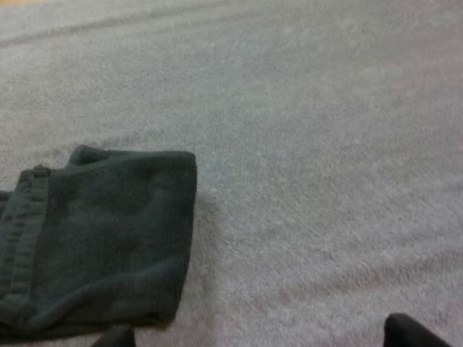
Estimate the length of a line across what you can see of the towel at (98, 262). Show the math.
Physical span ≈ 15.2 cm
Edges: (98, 149), (98, 328)
Apparent span = 328 - 149 = 179 px
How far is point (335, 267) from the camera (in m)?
0.361
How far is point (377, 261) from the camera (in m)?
0.364
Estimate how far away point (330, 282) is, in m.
0.353
